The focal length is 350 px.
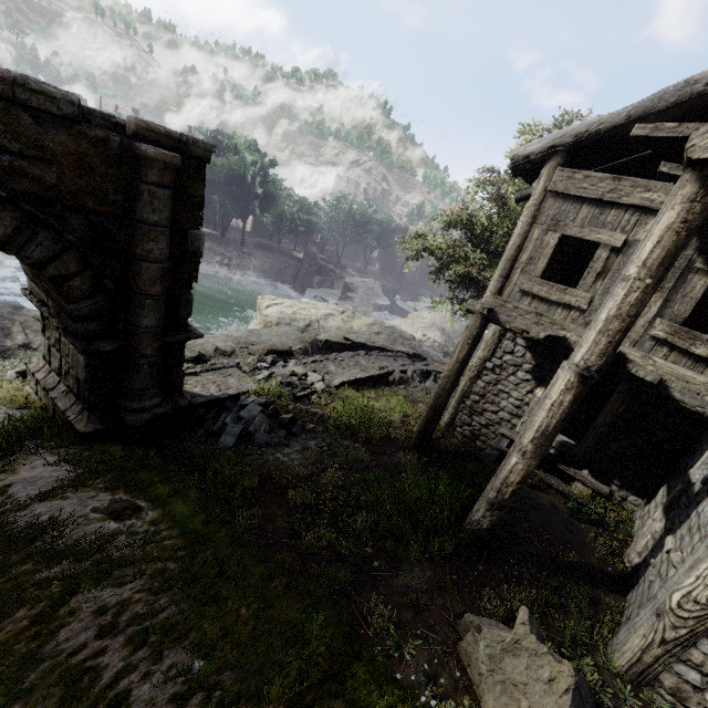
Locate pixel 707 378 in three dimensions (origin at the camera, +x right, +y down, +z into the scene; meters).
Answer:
(5.71, 0.40, 5.71)

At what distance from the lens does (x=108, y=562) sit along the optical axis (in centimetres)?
420

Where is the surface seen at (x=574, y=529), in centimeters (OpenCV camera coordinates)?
(457, 363, 733)

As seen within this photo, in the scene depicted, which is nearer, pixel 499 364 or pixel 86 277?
pixel 86 277

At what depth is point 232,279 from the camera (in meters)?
36.0

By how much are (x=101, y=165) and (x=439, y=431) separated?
388 inches

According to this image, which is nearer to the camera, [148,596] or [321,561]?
[148,596]

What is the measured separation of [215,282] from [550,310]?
1248 inches

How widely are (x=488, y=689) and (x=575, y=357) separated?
404 cm

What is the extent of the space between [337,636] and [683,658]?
4046 millimetres

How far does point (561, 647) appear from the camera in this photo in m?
4.71

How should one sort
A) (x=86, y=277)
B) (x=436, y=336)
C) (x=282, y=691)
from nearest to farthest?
(x=282, y=691), (x=86, y=277), (x=436, y=336)

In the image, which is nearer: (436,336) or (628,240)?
(628,240)

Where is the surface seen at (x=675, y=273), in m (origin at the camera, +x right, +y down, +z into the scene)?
(5.35, -1.34, 5.89)

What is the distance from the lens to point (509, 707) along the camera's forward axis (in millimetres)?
3746

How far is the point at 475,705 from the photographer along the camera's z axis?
3832mm

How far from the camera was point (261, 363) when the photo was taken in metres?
13.6

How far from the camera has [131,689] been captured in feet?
10.6

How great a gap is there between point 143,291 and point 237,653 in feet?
18.7

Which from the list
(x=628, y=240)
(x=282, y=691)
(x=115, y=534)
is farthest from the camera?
(x=628, y=240)

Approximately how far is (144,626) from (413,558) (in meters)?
3.61

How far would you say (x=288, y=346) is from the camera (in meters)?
17.1

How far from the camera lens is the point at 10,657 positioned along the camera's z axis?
3.30 metres
